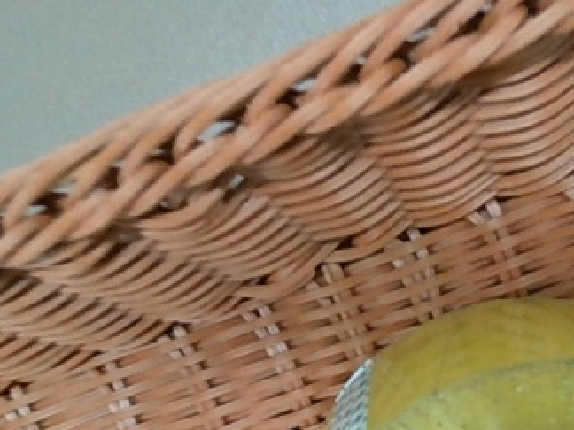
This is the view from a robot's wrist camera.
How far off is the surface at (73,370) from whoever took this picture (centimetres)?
The camera sees the surface at (73,370) at a depth of 18.5 centimetres.
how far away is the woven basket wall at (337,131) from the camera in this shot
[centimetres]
Relative to the camera, the woven basket wall at (337,131) sits at a depth of 11.8 centimetres.
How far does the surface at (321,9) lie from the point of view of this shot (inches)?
The camera is separated from the surface at (321,9) by 6.9 inches.
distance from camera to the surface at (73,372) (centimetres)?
From the viewpoint of this photo, the surface at (73,372) is 18.6 centimetres away.
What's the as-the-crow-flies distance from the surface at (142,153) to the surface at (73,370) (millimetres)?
The surface at (142,153) and the surface at (73,370) are 89 millimetres apart.
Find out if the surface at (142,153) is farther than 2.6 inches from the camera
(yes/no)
yes
